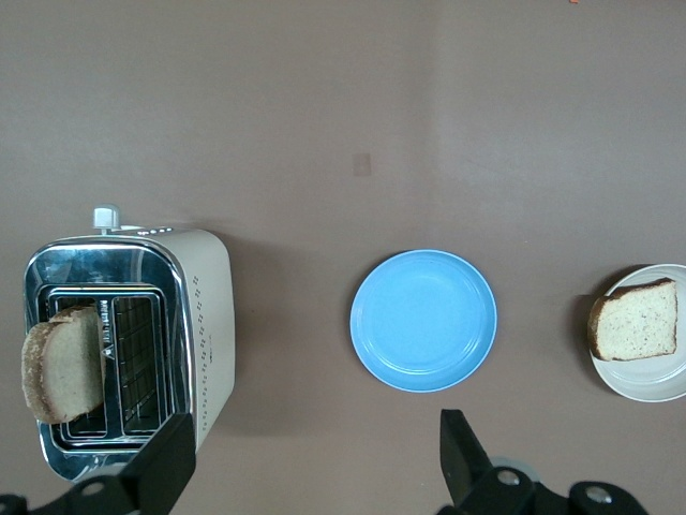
what depth is the blue plate at
Answer in inches.
22.5 in

teleop here, will the blue plate fit between the pads at 10 in open?
yes

If I'm looking through this camera, how far away is the slice seen at (632,322) in inches?
21.8 in

I want to know how far the toaster is from the camera. Answer in inches.
15.0 in

If I drew a straight line from the slice seen at (632,322) to the blue plate seen at (424,315), how long would it be in inches?
10.9 in

